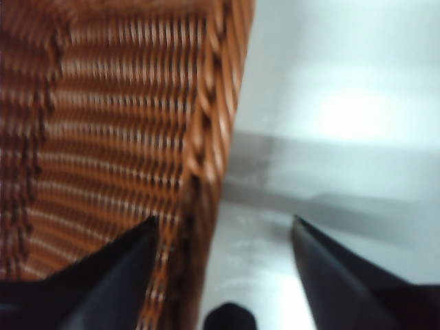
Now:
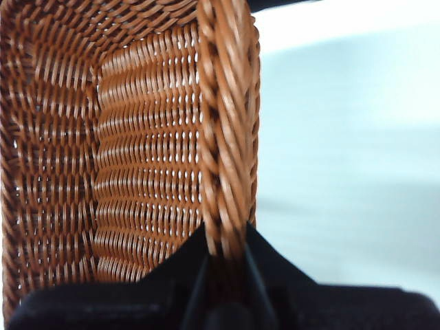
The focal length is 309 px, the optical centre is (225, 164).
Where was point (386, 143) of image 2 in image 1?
out of view
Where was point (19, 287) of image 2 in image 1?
out of view
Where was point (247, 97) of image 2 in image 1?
moved
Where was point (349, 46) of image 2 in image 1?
out of view
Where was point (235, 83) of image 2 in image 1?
moved
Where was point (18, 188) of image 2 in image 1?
out of view
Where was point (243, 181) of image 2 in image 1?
moved
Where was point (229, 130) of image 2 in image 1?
moved
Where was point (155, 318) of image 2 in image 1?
on the gripper
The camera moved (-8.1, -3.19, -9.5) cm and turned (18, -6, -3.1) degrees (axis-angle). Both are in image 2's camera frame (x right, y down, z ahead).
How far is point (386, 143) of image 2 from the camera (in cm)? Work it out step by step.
Same point in image 1: out of view, so can't triangulate
Depth by eye ≈ 28.2 cm
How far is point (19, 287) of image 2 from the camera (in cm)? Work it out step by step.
Same point in image 1: out of view, so can't triangulate
Depth by eye ≈ 21.6 cm
